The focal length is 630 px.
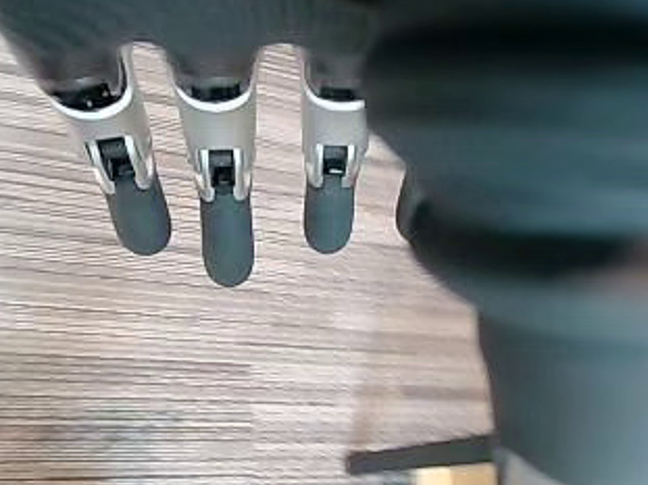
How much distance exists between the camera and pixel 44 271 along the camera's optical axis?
1.833 ft

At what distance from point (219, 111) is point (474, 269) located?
0.072 m

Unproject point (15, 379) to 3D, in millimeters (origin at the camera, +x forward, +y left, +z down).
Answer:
(513, 271, 118)

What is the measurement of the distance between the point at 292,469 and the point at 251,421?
0.064m

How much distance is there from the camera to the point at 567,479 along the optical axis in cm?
6.5

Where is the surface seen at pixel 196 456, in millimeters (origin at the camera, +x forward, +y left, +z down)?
(559, 120, 202)

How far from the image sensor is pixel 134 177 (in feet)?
0.514

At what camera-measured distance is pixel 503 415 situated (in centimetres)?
7.1

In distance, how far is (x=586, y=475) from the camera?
64 mm

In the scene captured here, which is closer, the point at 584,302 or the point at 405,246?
the point at 584,302

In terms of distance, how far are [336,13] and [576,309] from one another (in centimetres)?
4.1

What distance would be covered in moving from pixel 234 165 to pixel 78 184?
0.508 meters

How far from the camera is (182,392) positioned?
1.888ft

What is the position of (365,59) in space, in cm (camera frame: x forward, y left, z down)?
(7.1, -0.4, -1.8)

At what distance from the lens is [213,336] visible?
61.0cm

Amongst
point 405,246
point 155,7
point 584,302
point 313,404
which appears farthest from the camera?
point 405,246

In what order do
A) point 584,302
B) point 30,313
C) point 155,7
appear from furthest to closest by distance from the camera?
point 30,313
point 155,7
point 584,302

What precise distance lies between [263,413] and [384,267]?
0.738ft

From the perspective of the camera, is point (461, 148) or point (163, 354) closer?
point (461, 148)

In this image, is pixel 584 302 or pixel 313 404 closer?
pixel 584 302

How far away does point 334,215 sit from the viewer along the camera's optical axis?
184 millimetres

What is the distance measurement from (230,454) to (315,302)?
0.189 metres

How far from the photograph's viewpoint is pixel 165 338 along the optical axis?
0.588 m
